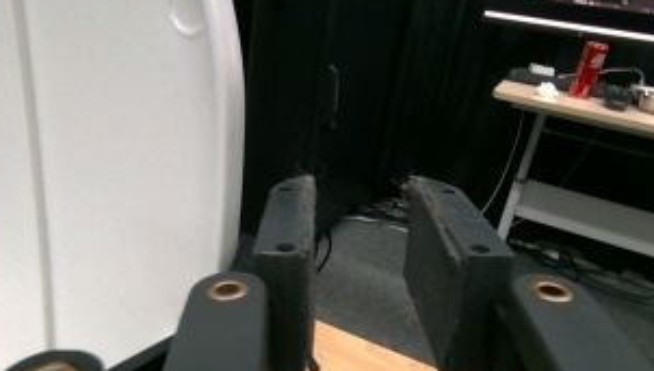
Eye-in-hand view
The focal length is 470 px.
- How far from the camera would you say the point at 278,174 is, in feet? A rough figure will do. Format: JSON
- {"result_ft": 5}
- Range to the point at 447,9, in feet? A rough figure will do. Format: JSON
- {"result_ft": 6}
